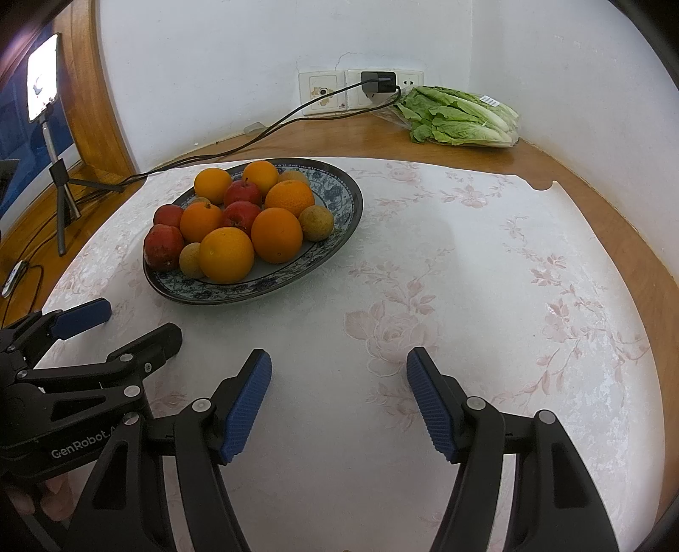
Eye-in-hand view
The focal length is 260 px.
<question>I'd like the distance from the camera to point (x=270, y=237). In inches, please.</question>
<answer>5.7 inches.</answer>
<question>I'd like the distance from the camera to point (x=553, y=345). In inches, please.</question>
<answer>4.6 inches.</answer>
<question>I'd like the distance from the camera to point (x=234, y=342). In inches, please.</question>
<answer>5.2 inches.</answer>
